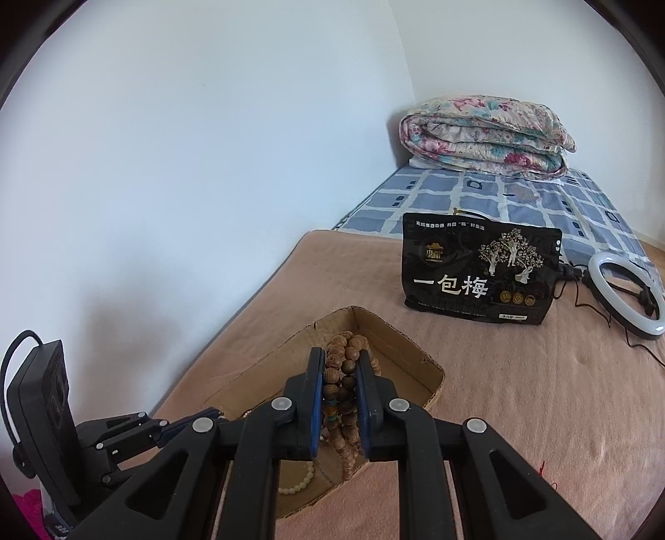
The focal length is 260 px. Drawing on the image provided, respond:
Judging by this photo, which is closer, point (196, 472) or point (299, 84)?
point (196, 472)

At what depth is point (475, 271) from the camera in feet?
1.048

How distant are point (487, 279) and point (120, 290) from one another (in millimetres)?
538

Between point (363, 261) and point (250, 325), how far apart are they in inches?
9.97

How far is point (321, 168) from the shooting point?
62.3cm

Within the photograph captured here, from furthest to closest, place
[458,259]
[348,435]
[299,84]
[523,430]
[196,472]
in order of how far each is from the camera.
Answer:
[299,84], [458,259], [523,430], [348,435], [196,472]

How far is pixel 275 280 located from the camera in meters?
0.529

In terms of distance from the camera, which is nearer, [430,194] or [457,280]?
[457,280]

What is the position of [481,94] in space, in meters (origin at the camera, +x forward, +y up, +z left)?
(0.884, 1.021, -0.772)

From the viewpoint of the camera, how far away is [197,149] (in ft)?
1.118

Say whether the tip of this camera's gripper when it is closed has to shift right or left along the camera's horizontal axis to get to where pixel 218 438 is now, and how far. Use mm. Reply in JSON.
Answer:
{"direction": "left", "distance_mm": 37}

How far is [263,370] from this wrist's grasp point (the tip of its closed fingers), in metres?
0.210

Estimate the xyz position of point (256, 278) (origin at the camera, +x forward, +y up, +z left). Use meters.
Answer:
(0.522, 0.020, 0.164)

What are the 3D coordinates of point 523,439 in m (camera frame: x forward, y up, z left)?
(0.196, -0.175, -0.219)

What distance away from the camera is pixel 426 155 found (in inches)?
35.00

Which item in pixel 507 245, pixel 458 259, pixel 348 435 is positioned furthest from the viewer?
pixel 458 259

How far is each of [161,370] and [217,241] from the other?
0.257 m

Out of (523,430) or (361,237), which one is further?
(361,237)

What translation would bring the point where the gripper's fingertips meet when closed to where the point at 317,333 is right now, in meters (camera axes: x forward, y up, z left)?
(0.208, -0.024, 0.024)

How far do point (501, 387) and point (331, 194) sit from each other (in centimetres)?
61.6

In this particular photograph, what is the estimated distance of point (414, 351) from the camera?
10.86 inches

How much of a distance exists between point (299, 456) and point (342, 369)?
48 millimetres

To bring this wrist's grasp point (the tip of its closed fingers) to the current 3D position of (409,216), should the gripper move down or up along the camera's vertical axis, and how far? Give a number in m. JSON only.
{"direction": "up", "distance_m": 0.136}

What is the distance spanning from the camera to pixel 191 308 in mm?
405

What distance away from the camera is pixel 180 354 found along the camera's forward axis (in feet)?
1.288

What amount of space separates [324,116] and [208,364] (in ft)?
2.144

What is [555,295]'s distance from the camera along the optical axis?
1.068 feet
